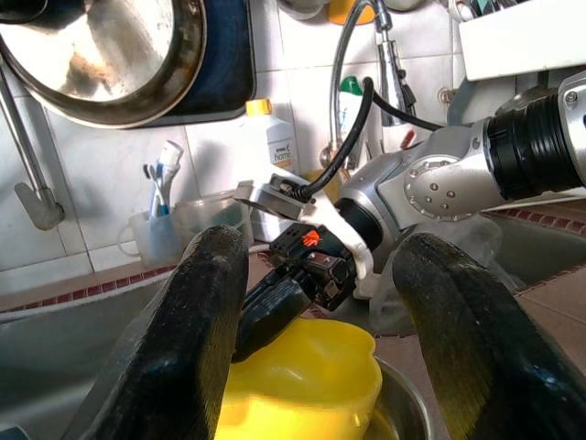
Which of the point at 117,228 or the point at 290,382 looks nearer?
the point at 290,382

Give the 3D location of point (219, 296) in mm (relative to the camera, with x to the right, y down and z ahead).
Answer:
(-15, 15, 71)

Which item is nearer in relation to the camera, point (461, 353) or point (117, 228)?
point (461, 353)

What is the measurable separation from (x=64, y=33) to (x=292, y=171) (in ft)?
1.153

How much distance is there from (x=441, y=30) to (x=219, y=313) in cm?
84.0

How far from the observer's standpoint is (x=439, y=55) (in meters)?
0.752

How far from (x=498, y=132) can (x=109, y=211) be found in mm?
547

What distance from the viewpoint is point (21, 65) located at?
0.463 m

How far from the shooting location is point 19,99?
50.6 cm

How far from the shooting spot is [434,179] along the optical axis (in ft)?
0.799

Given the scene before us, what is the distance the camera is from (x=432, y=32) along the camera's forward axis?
73.5 cm

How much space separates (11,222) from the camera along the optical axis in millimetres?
529

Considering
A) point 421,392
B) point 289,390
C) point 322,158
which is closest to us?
point 289,390

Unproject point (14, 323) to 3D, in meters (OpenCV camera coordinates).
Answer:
(-0.366, 0.138, 0.479)

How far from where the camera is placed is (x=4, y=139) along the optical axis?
50.4cm

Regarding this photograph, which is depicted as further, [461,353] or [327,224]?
[327,224]

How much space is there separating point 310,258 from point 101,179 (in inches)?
17.83

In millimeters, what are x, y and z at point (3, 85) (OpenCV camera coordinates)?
(-377, -170, 476)

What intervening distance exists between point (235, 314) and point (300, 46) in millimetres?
646

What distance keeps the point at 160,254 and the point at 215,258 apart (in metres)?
0.517

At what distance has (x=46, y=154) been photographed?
529 millimetres

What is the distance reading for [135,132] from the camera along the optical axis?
0.570 metres

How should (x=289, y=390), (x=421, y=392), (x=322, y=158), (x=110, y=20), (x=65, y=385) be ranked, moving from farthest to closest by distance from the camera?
(x=322, y=158)
(x=65, y=385)
(x=110, y=20)
(x=421, y=392)
(x=289, y=390)
